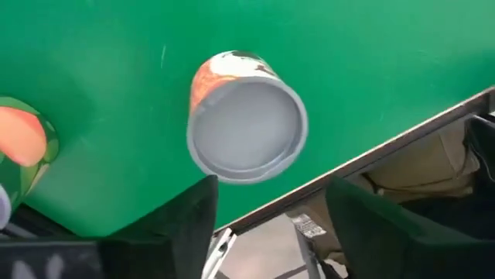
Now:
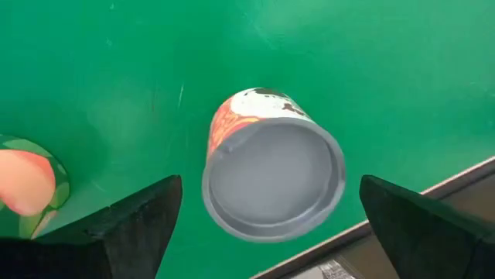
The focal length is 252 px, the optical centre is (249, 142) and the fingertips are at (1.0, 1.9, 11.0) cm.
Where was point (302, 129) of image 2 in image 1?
[272, 87]
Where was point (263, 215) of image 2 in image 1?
[239, 162]
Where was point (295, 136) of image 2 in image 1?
[266, 93]
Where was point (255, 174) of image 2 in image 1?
[232, 127]
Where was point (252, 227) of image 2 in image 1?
[230, 172]
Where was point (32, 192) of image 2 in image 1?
[27, 146]
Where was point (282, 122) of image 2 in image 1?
[256, 80]
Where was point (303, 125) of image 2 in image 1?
[273, 84]
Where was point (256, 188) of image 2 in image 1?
[233, 139]
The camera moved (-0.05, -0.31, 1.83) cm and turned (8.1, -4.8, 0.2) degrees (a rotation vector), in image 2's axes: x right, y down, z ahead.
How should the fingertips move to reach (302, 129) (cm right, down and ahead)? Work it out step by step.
Match in image 1: (272, 87)
Lens distortion: small
Without the rotation = (272, 87) rotated by (-8.1, 4.8, -0.2) degrees = (293, 123)
Shift in x = 293 - 302 = -9 px, too small to triangulate
Estimated depth ≈ 9.6 cm
Right of the camera = (x - centre x) × depth / focal length = (302 - 249) × 9.6 / 252 = 2.0 cm
Down from the camera = (y - centre y) × depth / focal length = (129 - 142) × 9.6 / 252 = -0.5 cm
Offset = (right, down, depth) - fingertips = (2.0, -0.5, 9.6) - (1.0, 1.9, 11.0) = (1.0, -2.4, -1.4) cm
Between the fingers? no
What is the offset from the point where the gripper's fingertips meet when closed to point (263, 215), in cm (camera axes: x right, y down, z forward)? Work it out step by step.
Match in image 1: (239, 162)
Lens distortion: small
Without the rotation = (239, 162) rotated by (-8.1, 4.8, -0.2) degrees = (260, 199)
Shift in y = 199 - 215 = -16 px
Pixels from centre = 199 - 142 = 57 px
Depth = (focal length × move down - pixels from centre × move ahead) / shift = (252 × (-0.31) - 57 × 1.83) / (-16) = (-78.12 - 104.31) / (-16) = -182.43 / (-16) = 11.4 cm
Right of the camera = (x - centre x) × depth / focal length = (263 - 249) × 11.4 / 252 = 0.6 cm
Down from the camera = (y - centre y) × depth / focal length = (215 - 142) × 11.4 / 252 = 3.3 cm
Offset = (right, down, depth) - fingertips = (0.6, 3.3, 11.4) - (1.0, 1.9, 11.0) = (-0.4, 1.4, 0.4) cm
Between the fingers? maybe
